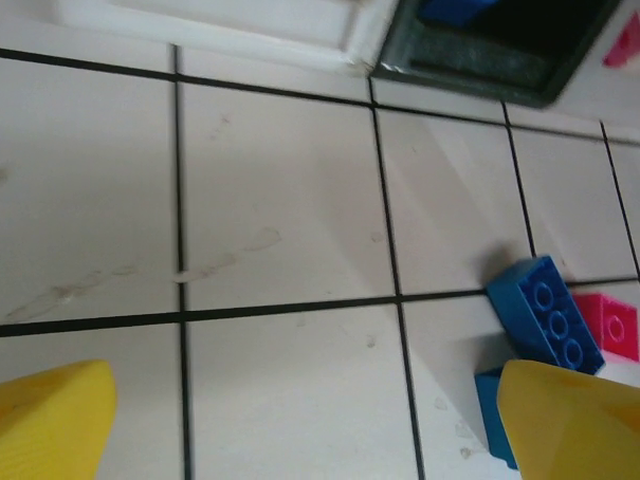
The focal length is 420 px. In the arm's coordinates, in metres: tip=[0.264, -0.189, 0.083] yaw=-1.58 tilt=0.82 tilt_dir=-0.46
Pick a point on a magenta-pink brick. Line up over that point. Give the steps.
Magenta-pink brick: pixel (615, 327)
Where the gripper would land: (220, 363)
Error right in the picture ≈ 0.212 m
Error up in the picture ≈ 0.016 m
Picture right, in the arm's axes = (cos(yaw), sin(yaw)) = (cos(-1.58), sin(-1.58)) = (-0.009, -1.000)
Picture up, in the arm's axes = (-sin(yaw), cos(yaw)) = (1.000, -0.009)
Move = error right · picture right + error up · picture up = 0.212 · (-0.009, -1.000) + 0.016 · (1.000, -0.009) = (0.014, -0.212) m
New position = tip + move = (0.264, -0.189) + (0.014, -0.212) = (0.278, -0.401) m
Distance to move = √(0.014² + (-0.212)²) = 0.212 m
Already lined up (within 0.02 m)? 0.212 ≥ 0.02, so no
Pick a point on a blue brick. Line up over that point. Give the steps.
Blue brick: pixel (545, 310)
Where the gripper would land: (220, 363)
Error right in the picture ≈ 0.161 m
Error up in the picture ≈ 0.023 m
Picture right, in the arm's axes = (cos(yaw), sin(yaw)) = (cos(-1.58), sin(-1.58)) = (-0.009, -1.000)
Picture up, in the arm's axes = (-sin(yaw), cos(yaw)) = (1.000, -0.009)
Move = error right · picture right + error up · picture up = 0.161 · (-0.009, -1.000) + 0.023 · (1.000, -0.009) = (0.022, -0.161) m
New position = tip + move = (0.264, -0.189) + (0.022, -0.161) = (0.286, -0.350) m
Distance to move = √(0.022² + (-0.161)²) = 0.162 m
Already lined up (within 0.02 m)? 0.162 ≥ 0.02, so no
